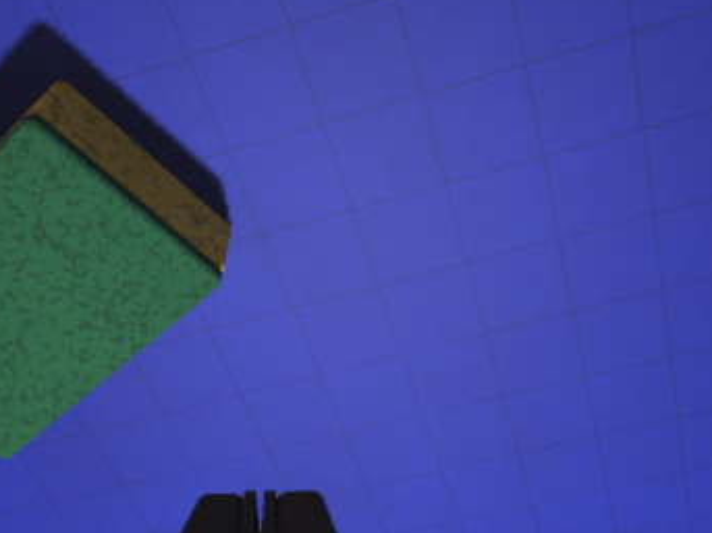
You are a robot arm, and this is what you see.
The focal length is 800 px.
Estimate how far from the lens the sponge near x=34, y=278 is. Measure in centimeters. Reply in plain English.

22.6 cm.

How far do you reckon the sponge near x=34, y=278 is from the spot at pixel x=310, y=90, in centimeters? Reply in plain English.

About 9.6 cm.

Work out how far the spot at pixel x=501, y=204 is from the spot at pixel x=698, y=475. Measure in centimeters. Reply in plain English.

Best guess: 15.3 cm.

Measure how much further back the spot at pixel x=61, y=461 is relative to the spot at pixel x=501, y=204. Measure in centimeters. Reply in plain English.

5.5 cm.

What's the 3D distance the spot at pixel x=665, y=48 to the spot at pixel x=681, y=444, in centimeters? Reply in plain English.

Just about 16.1 cm.

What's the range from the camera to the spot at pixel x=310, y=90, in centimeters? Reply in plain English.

Close to 23.2 cm.

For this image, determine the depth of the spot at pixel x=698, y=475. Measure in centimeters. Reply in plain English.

The camera is 32.3 cm from the spot at pixel x=698, y=475.

